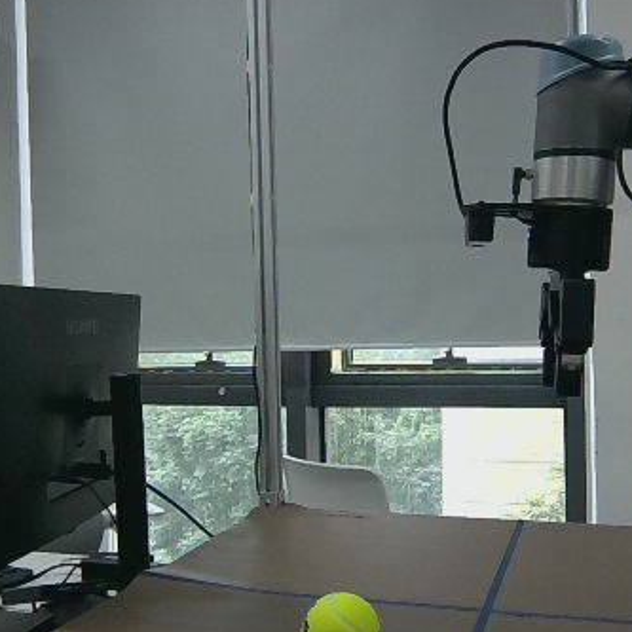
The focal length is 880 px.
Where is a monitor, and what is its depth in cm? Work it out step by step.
Location: (48, 424)
Edges: (48, 289), (48, 547)
Apparent size = 547 - 289 = 258 px
Real size ~ 31.6 cm
Distance = focal length * real size / apparent size = 880 * 31.6 / 258 = 107.8 cm
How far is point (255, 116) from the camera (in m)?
1.347
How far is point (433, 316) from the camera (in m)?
2.490
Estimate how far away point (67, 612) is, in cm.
105.8
